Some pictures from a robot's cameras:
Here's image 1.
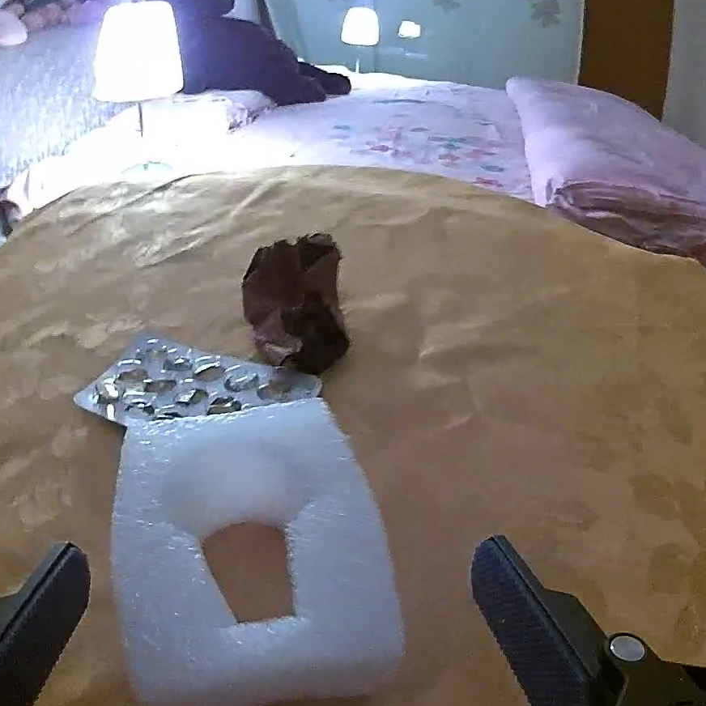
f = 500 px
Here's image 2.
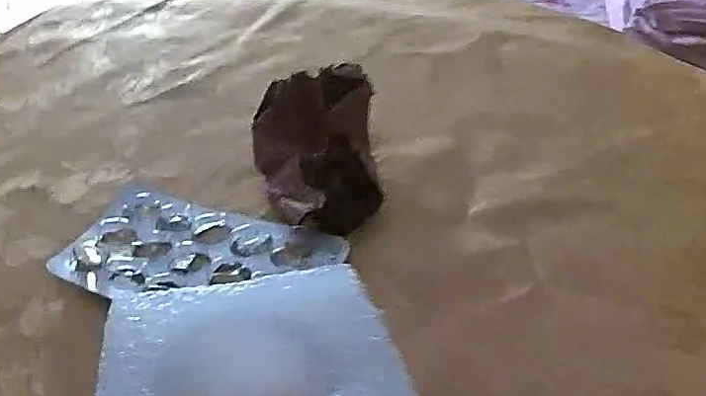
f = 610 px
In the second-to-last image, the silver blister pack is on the left.
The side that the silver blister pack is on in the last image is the left.
